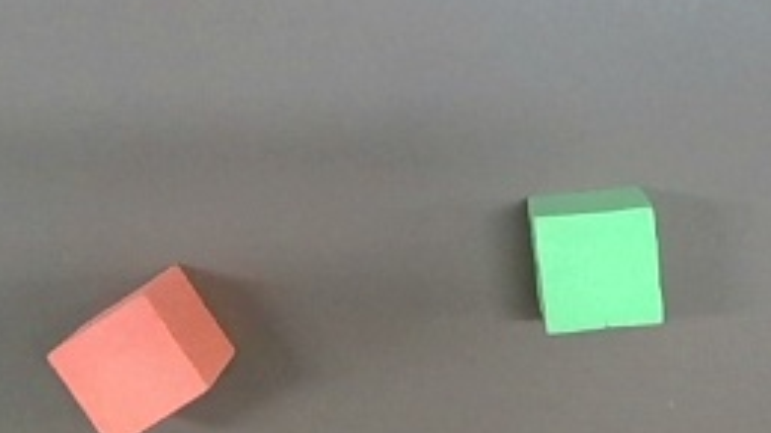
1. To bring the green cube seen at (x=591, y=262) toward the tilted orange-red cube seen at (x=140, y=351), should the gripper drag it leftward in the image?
yes
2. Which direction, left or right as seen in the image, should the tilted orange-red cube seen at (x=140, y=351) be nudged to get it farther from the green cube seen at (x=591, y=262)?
left
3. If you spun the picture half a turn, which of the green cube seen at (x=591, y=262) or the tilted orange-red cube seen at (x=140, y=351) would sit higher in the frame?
the tilted orange-red cube
